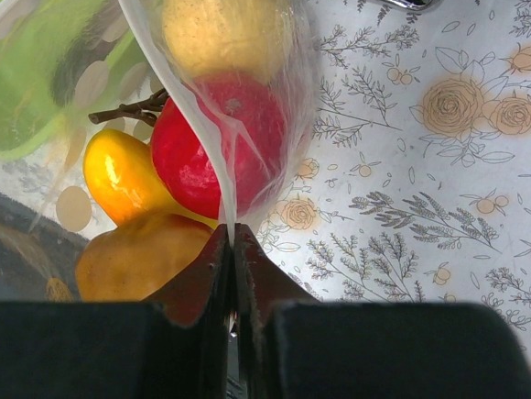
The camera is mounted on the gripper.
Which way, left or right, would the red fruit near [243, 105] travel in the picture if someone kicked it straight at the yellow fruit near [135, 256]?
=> left
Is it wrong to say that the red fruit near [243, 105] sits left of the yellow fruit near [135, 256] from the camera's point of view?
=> yes
